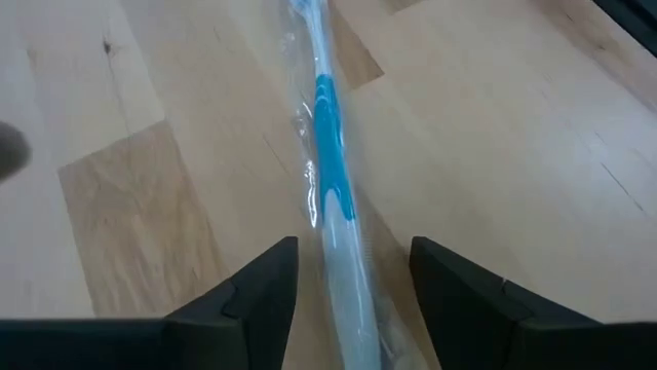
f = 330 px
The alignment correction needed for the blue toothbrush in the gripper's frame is 0.4 cm to the left and 1.2 cm down.
